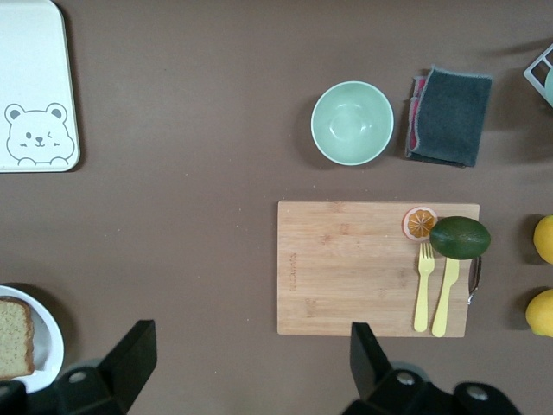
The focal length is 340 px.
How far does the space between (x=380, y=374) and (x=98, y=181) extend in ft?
1.909

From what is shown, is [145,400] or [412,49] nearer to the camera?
[412,49]

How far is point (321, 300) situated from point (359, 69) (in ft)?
1.264

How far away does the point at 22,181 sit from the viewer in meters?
0.575

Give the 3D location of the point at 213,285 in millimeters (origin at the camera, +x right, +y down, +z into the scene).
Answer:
(-115, 137, 595)

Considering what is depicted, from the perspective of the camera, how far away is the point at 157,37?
52.6cm

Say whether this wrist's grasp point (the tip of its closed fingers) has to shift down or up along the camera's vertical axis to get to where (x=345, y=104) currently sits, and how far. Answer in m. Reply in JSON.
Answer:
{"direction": "up", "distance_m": 0.221}

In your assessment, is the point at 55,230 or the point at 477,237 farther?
the point at 55,230

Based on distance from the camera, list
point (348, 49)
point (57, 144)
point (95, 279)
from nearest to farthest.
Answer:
point (348, 49), point (57, 144), point (95, 279)

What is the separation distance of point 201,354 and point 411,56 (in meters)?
0.625

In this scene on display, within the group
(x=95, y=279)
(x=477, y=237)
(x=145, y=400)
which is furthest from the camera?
(x=145, y=400)

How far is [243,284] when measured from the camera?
59.2 centimetres

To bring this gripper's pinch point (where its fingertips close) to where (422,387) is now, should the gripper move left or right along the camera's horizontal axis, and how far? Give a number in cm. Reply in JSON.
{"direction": "right", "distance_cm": 5.5}

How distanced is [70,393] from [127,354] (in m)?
0.024

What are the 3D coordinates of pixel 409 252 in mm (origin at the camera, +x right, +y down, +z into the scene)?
(218, 72, 557)

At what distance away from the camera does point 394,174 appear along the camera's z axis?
54.9 cm

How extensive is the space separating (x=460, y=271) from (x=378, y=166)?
0.225 meters

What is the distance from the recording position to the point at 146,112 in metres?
0.547

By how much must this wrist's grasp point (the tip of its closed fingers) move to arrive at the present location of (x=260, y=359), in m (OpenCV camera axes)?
(-0.023, 0.218, 0.453)

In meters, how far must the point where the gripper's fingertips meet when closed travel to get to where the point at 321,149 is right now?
0.378

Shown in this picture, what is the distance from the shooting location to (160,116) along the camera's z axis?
548 millimetres

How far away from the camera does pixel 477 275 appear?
1.863 ft

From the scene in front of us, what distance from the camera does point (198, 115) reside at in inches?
21.46

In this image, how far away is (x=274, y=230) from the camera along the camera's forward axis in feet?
1.880

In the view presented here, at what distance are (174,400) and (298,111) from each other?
0.584 metres

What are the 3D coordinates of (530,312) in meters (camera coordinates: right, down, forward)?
(0.417, 0.172, 0.549)

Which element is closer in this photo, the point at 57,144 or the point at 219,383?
the point at 57,144
